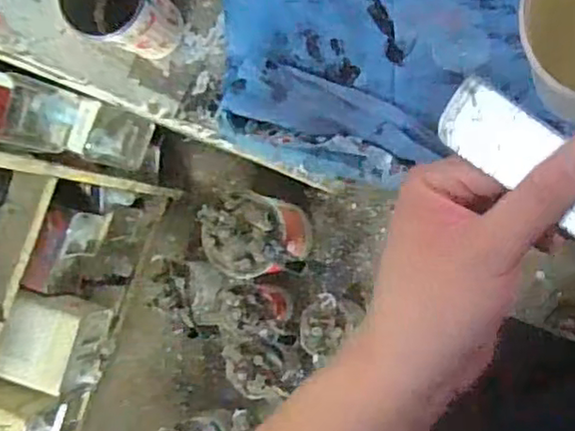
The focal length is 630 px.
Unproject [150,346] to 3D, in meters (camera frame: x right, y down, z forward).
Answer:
(-0.300, 0.306, 1.547)

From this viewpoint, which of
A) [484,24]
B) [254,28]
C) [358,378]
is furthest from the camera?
[254,28]

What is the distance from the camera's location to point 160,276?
1381mm

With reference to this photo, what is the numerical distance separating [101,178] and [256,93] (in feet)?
2.686

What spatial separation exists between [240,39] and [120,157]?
756 mm

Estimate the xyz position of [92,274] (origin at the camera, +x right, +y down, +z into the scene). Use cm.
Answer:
(-38.0, 12.3, 139.3)

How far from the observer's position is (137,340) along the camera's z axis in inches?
60.38

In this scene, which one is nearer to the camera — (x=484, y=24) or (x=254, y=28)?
(x=484, y=24)

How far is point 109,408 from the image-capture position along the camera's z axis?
5.004 feet

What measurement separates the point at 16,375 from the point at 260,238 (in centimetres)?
50.4

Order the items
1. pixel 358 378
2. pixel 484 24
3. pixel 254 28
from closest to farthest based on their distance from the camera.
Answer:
1. pixel 358 378
2. pixel 484 24
3. pixel 254 28

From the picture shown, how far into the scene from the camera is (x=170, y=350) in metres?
1.525

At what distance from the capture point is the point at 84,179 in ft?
4.058

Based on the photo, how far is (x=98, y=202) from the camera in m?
1.318

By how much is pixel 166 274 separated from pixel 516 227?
46.89 inches

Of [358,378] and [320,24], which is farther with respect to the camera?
[320,24]

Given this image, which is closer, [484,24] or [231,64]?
[484,24]

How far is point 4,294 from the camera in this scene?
1.150m

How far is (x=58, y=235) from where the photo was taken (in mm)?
1275

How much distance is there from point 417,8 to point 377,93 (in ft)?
0.251

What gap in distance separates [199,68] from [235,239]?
0.731 meters

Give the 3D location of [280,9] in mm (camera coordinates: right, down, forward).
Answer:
(-2, -169, 537)

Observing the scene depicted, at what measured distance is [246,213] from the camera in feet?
4.205
